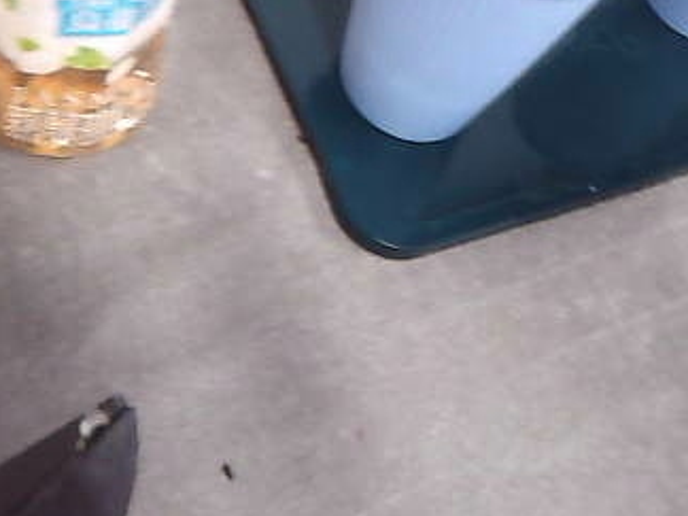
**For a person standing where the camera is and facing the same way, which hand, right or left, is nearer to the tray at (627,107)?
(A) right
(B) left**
A

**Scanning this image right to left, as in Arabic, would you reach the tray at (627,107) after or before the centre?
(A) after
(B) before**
B

